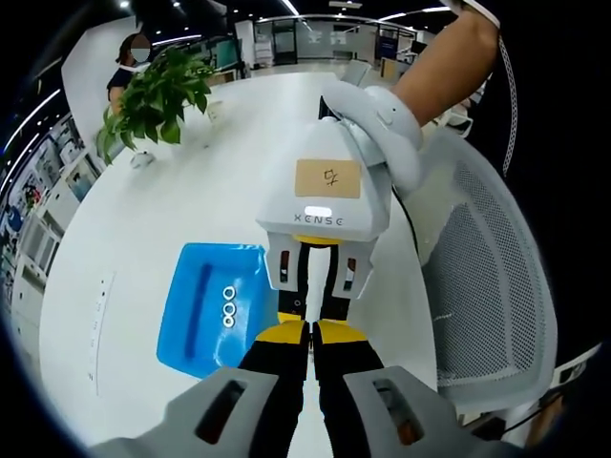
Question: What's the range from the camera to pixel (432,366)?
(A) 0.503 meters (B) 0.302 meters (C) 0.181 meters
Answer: C

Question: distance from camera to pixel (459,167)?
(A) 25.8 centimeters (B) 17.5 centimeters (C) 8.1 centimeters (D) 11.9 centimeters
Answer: A

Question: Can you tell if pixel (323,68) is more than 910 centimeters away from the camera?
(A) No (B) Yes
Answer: A

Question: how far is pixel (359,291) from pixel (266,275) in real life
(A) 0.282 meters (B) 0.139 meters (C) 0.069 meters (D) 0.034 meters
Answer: B

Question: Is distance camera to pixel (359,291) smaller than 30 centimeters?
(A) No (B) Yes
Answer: B

